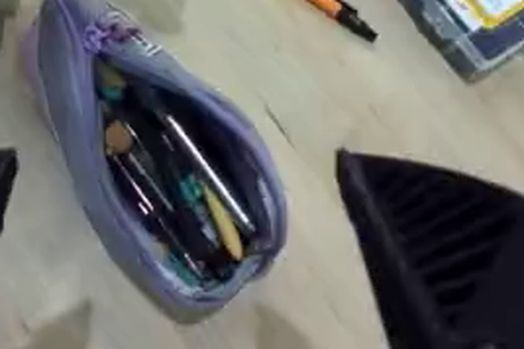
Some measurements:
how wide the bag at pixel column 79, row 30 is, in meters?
0.100 meters

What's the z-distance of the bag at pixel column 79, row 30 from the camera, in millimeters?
405 millimeters

